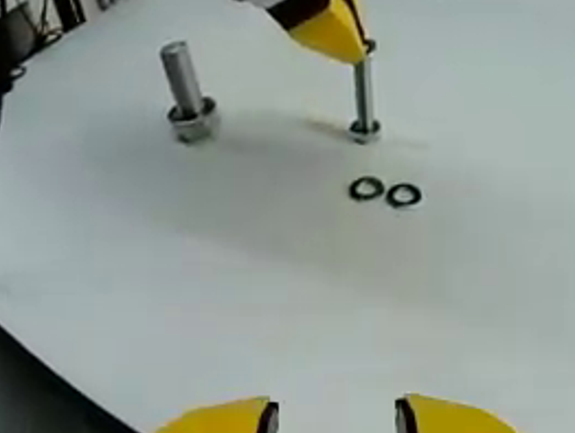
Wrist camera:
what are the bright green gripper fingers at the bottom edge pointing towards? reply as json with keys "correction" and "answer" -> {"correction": "the gripper fingers at the bottom edge are yellow, not green", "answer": "they point up towards the surface with the metal parts on it"}
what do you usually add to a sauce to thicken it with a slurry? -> cornstarch mixed with cold water
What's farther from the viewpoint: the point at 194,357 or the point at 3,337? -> The point at 3,337.
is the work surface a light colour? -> yes, it's a whitish surface.
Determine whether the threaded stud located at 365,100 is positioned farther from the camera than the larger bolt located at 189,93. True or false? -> False.
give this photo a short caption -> robot grippers working with small hardware
